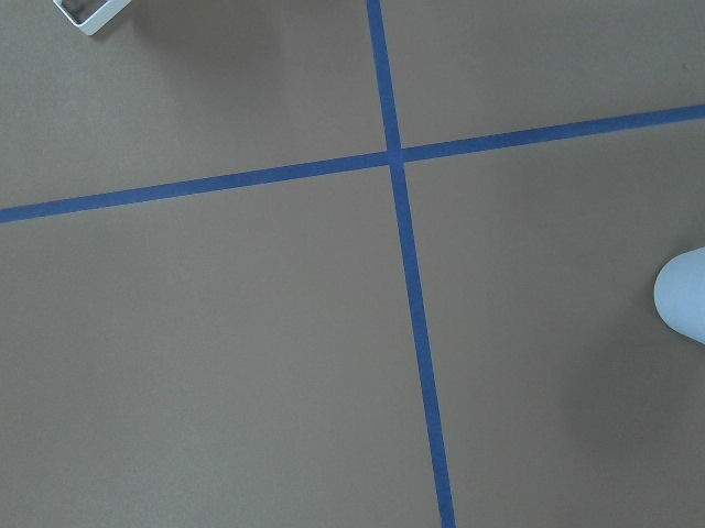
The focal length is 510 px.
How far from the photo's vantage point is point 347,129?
1.180ft

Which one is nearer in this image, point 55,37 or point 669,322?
point 669,322

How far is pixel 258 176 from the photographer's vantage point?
0.362 meters

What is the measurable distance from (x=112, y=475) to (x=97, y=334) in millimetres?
102

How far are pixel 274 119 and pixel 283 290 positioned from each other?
0.121m

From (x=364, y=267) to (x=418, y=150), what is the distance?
91mm

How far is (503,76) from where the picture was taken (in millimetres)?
355

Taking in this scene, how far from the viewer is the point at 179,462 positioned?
364mm

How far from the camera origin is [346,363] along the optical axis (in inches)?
14.17

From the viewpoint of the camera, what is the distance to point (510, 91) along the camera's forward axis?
355mm

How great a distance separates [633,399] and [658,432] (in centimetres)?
2.8

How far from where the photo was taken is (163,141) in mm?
365

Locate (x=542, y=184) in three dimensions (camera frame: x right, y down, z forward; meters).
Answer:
(0.131, -0.057, 0.355)

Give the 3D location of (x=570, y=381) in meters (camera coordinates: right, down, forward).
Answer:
(0.150, 0.079, 0.354)

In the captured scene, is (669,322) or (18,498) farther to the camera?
(18,498)

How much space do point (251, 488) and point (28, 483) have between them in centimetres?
16.4

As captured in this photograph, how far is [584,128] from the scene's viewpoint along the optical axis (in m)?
0.353

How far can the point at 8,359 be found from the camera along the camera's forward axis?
36.9 cm

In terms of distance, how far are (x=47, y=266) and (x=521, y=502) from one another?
37.5 cm

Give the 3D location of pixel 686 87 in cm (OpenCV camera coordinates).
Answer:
(23.0, -12.4, 35.0)
